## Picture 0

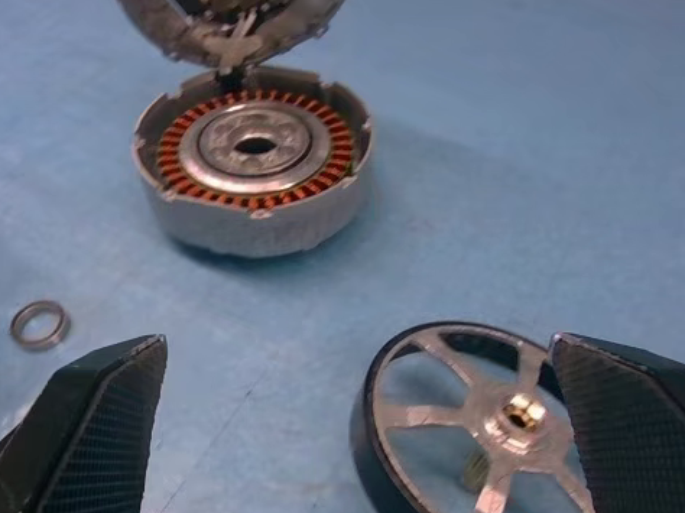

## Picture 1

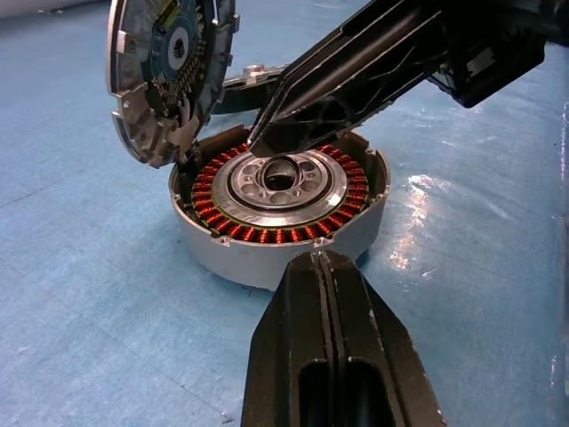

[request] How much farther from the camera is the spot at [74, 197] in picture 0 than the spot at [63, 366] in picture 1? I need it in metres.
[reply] 0.116
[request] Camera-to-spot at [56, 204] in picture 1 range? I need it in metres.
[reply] 0.194
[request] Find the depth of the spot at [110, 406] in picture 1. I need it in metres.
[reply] 0.118
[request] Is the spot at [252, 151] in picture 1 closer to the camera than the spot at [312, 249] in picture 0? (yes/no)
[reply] yes
